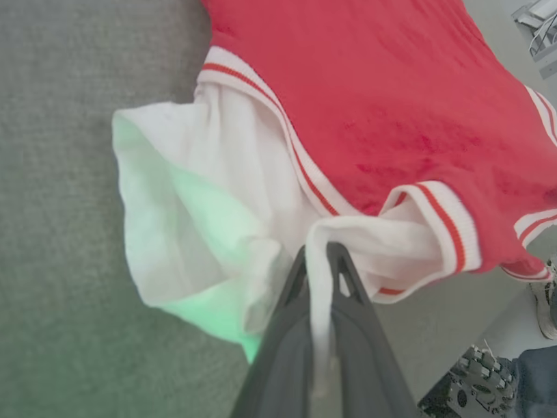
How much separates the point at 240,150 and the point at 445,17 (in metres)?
0.268

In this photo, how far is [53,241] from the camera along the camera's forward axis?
12.4 cm

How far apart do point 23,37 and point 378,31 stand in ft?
0.683

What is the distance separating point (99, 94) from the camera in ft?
0.463

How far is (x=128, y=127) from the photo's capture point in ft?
0.438

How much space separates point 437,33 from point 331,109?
173mm

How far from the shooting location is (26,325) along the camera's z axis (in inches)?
4.63

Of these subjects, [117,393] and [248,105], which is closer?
[117,393]

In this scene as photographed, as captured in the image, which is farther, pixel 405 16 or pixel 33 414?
pixel 405 16

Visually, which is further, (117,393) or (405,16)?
(405,16)

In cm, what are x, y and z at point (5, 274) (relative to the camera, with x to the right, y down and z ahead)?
(-8.6, 2.1, 11.7)

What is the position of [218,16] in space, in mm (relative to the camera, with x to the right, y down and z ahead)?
(-30, -97, 170)

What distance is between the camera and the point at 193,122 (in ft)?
0.485

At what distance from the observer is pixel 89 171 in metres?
0.133

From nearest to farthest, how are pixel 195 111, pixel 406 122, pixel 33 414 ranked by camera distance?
pixel 33 414
pixel 195 111
pixel 406 122

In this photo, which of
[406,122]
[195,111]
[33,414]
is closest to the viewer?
[33,414]

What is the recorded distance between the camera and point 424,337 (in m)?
0.197

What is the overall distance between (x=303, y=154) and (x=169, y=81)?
0.227ft

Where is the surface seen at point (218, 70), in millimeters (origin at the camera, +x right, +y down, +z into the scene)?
(-28, -65, 160)

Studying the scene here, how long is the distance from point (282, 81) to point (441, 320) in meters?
0.177

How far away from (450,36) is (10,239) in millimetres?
345

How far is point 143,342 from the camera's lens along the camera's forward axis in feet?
0.432

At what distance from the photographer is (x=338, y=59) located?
0.209 meters
